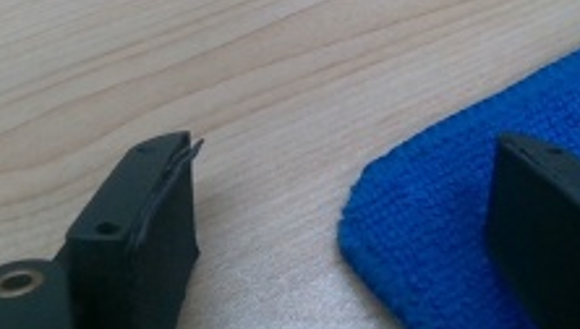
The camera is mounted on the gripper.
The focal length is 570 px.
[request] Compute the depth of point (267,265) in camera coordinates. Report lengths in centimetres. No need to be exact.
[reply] 11 centimetres
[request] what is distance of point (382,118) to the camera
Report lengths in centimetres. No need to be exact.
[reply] 12 centimetres
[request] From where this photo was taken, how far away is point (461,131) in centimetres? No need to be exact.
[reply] 10 centimetres
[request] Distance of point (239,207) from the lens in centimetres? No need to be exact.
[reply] 11 centimetres
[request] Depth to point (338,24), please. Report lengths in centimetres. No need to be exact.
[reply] 13 centimetres
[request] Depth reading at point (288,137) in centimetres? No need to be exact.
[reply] 12 centimetres
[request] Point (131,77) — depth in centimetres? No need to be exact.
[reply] 12 centimetres
